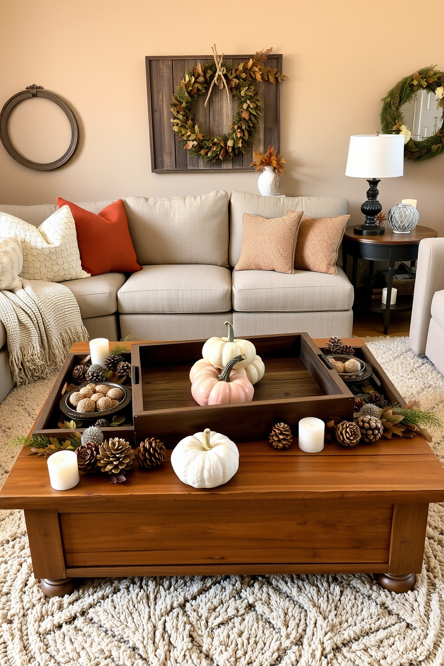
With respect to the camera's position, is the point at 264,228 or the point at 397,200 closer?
the point at 264,228

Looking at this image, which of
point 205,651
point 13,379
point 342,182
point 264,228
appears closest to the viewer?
point 205,651

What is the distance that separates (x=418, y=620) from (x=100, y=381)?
3.85ft

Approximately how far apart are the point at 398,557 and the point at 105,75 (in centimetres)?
352

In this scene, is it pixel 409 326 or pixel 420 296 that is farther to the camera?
pixel 409 326

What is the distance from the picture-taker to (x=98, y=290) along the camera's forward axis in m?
2.97

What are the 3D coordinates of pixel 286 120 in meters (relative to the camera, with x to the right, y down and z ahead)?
(0.46, -1.53, 3.73)

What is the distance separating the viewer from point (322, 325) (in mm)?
3078

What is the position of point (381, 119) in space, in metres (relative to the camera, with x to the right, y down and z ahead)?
(1.14, -1.54, 3.72)

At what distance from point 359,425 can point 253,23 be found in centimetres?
315

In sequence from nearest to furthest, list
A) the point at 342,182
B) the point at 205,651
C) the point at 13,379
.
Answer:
the point at 205,651
the point at 13,379
the point at 342,182

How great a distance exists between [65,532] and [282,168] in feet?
9.91

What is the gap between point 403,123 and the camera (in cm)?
368

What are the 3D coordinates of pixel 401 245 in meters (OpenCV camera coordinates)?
(1.12, -0.55, 3.23)

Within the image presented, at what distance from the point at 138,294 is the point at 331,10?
239cm

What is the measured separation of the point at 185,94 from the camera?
356 centimetres

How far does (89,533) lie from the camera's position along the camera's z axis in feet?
4.46

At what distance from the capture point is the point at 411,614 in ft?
4.43

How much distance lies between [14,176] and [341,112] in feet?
7.97

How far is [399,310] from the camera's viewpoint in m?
3.50

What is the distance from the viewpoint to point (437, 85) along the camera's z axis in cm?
361

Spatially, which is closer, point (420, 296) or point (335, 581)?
point (335, 581)

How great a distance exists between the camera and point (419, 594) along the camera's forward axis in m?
1.41
